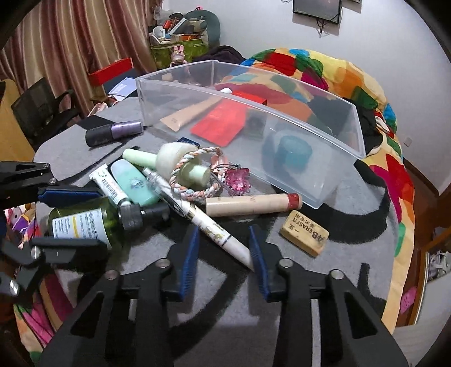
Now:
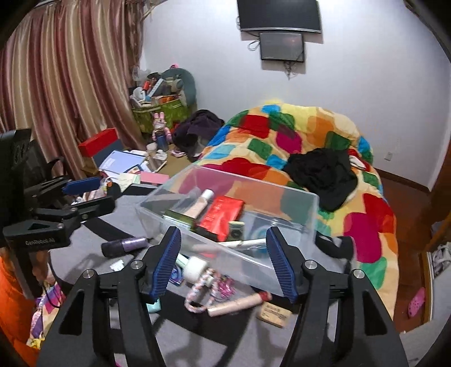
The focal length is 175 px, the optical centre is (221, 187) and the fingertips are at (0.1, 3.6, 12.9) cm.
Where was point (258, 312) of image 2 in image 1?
[282, 223]
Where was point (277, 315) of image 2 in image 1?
[310, 232]
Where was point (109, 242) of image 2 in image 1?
[95, 128]
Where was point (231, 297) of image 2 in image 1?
[244, 194]
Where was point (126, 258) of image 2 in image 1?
[113, 146]
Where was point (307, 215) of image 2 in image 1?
[341, 126]
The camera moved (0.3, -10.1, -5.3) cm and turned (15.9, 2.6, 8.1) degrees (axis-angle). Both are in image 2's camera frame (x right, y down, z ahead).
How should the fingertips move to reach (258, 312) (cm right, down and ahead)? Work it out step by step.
In image 1: (282, 223)
Lens distortion: too large to triangulate
Depth by eye ≈ 18.2 cm
Right of the camera ≈ 4.8 cm
Down from the camera ≈ 16.3 cm
From the fingertips = (right, down, depth) - fingertips = (4.8, 16.3, 18.2) - (0.1, 3.6, 12.9) = (4.7, 12.7, 5.3) cm
Between the fingers? no
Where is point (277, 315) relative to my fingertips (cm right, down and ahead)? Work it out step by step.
In image 1: (310, 232)
Lens distortion: too large to triangulate
Depth by eye ≈ 16.8 cm
Right of the camera ≈ 7.0 cm
Down from the camera ≈ 16.2 cm
From the fingertips = (right, down, depth) - fingertips = (7.0, 16.2, 16.8) - (0.1, 3.6, 12.9) = (6.9, 12.6, 3.9) cm
Between the fingers? no
